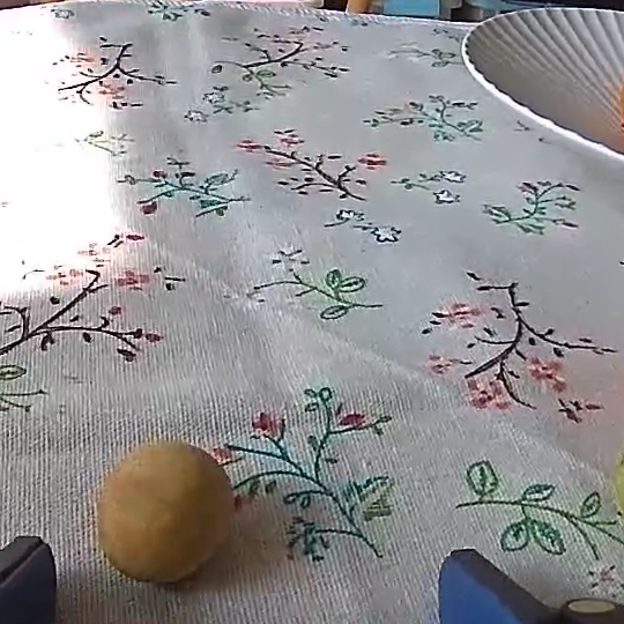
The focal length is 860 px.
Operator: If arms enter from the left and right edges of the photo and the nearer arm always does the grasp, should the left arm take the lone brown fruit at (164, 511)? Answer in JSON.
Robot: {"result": "yes"}
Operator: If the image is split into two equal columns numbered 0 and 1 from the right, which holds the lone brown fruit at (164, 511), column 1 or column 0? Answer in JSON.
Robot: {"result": "column 1"}
